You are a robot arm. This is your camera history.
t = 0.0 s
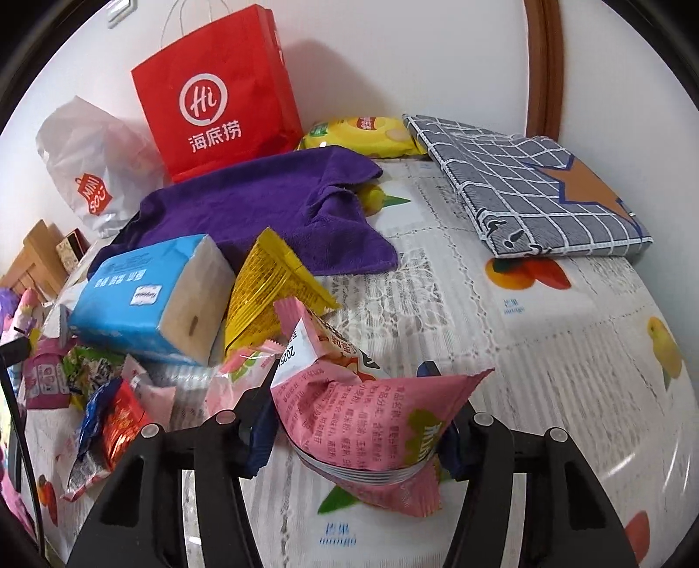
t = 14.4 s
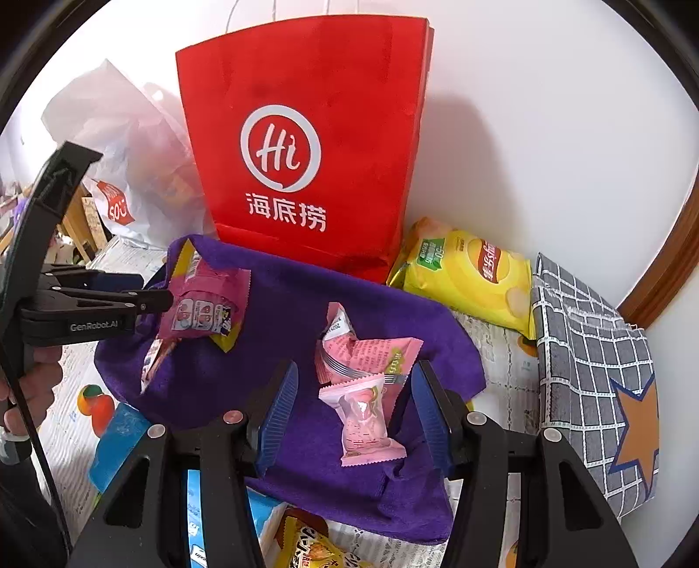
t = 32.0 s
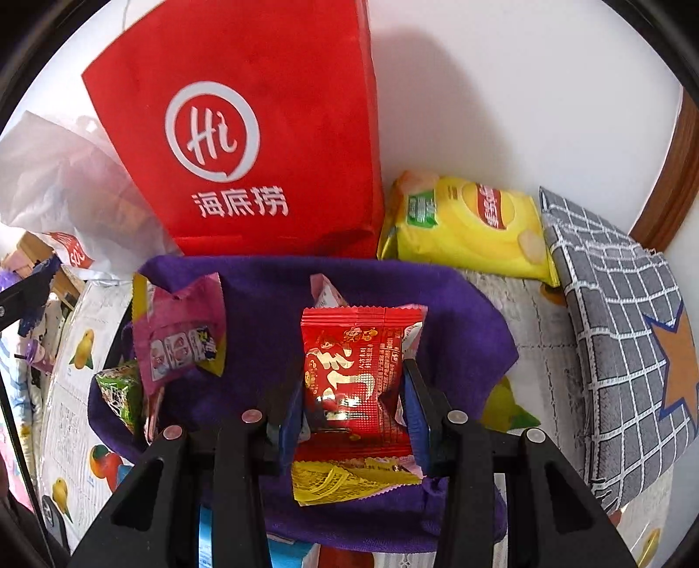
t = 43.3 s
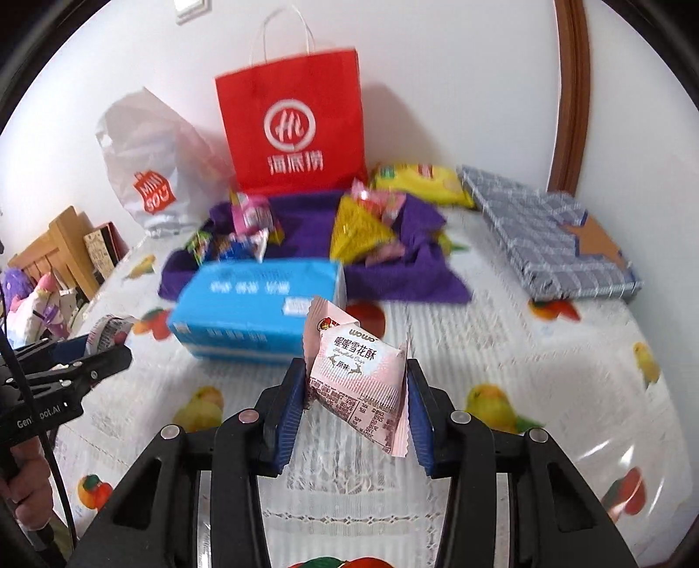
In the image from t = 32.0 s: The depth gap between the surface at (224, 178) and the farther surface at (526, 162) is 7.1 cm.
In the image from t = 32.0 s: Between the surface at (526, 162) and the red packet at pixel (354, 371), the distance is 31.4 cm.
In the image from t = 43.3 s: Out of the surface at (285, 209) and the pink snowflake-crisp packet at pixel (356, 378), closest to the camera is the pink snowflake-crisp packet at pixel (356, 378).
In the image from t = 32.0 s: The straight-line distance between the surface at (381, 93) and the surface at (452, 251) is 17.5 cm.
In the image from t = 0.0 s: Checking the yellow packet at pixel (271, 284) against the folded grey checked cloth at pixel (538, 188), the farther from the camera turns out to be the folded grey checked cloth.
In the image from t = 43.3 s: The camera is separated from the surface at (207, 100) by 38.8 cm.
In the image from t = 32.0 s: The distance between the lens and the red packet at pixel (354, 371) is 9.9 cm.
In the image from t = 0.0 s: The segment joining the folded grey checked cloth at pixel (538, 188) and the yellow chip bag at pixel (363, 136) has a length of 24.5 cm.
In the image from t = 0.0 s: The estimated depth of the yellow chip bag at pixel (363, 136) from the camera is 33.5 cm.
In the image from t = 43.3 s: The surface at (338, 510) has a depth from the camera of 13.6 cm.
